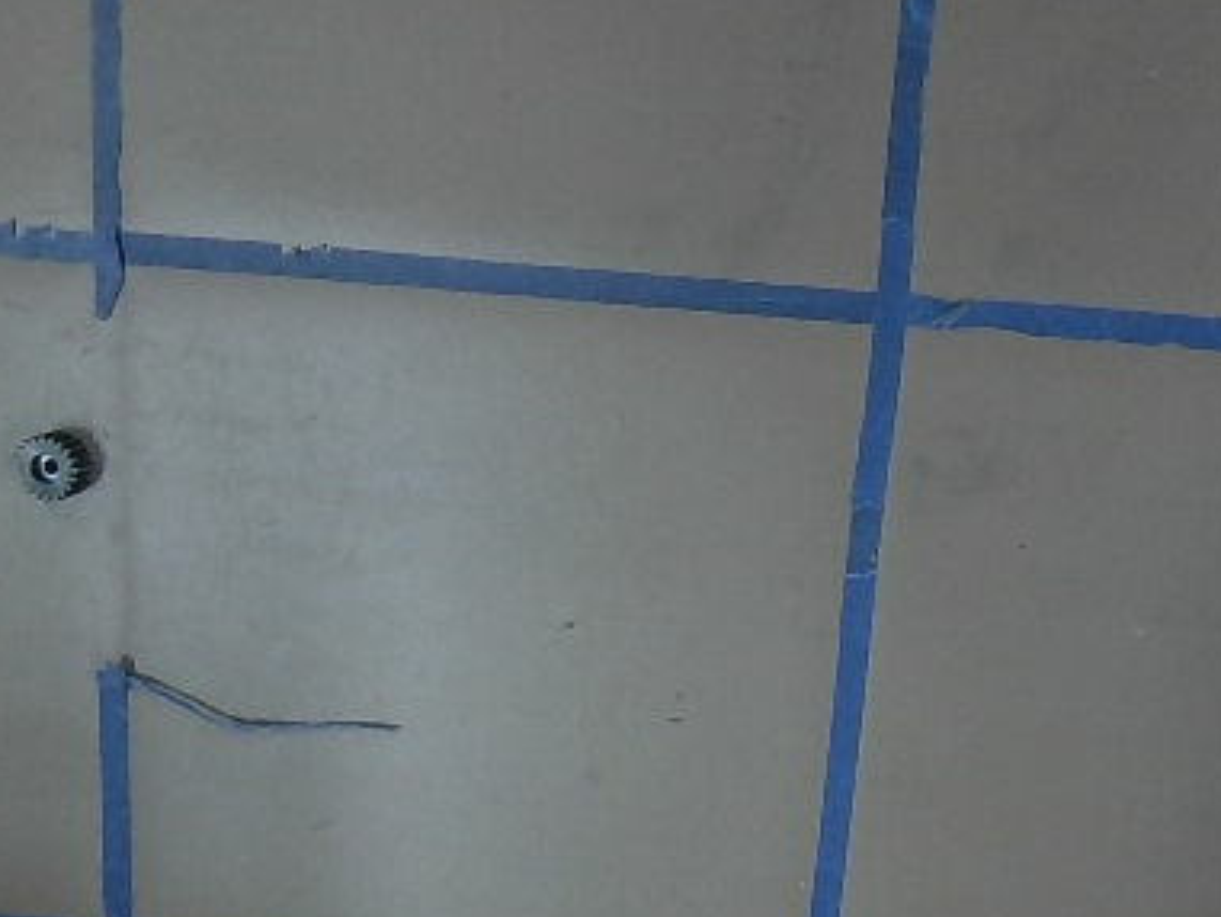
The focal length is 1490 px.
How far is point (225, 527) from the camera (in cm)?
48.9
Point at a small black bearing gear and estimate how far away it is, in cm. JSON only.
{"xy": [62, 456], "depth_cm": 47.9}
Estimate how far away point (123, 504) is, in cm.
48.9
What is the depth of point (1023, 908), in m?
0.506
